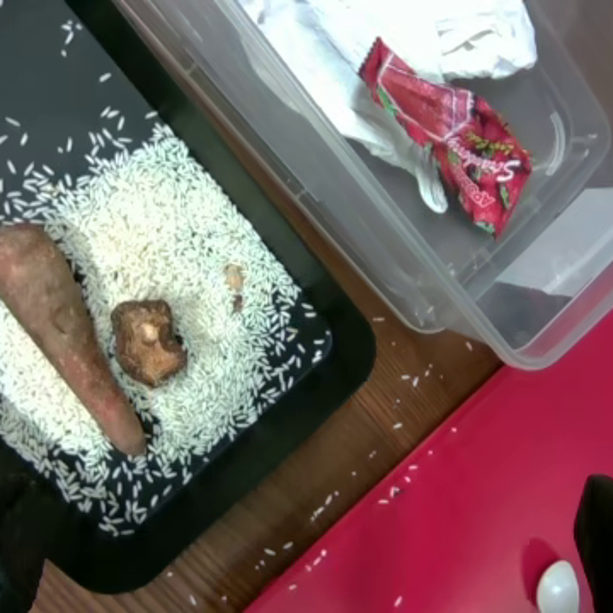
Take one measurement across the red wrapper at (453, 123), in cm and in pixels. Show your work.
Actual size ≈ 3.8 cm
Opposite edges: (427, 146), (482, 100)
Apparent size = √((482 - 427)² + (146 - 100)²) = 72 px
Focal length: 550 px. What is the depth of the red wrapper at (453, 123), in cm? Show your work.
Depth = focal length · actual size / apparent size = 550 · 3.8 / 72 = 29.0 cm
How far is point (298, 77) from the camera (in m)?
0.290
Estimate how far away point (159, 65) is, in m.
0.253
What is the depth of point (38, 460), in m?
0.280
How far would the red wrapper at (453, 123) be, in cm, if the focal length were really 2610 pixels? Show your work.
Depth = focal length · actual size / apparent size = 2610 · 3.8 / 72 = 137.8 cm
